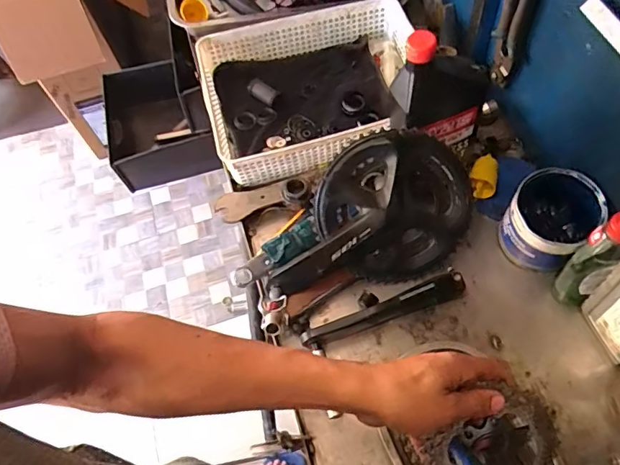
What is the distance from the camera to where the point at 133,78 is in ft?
4.23

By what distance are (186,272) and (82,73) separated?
695mm

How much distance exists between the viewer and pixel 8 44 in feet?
4.54

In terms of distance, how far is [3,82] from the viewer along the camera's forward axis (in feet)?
7.10

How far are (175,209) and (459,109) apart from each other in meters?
1.38

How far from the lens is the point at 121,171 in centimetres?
117.6

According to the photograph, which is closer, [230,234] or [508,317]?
[508,317]

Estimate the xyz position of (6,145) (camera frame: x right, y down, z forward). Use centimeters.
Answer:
(-116.8, -33.5, 193.3)

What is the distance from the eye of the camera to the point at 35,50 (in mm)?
1381

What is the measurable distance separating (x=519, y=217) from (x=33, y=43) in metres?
1.39

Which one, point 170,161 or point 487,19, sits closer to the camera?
point 487,19

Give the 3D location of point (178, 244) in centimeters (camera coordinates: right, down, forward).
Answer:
(-45.5, 4.1, 169.4)

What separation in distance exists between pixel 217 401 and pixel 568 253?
1.347 ft

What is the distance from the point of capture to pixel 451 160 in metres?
0.56

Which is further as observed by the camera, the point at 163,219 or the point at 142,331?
the point at 163,219

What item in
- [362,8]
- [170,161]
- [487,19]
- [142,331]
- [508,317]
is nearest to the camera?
[142,331]

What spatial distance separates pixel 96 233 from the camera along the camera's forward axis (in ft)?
5.70

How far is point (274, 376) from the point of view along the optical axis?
1.275 feet

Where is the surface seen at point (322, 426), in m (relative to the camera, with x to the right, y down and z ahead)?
(0.014, 0.217, 0.536)

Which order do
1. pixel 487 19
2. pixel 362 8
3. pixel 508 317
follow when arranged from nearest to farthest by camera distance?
pixel 508 317 < pixel 487 19 < pixel 362 8

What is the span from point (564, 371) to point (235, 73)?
2.097ft

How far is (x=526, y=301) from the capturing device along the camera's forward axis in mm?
600

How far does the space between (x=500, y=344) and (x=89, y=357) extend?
440 mm
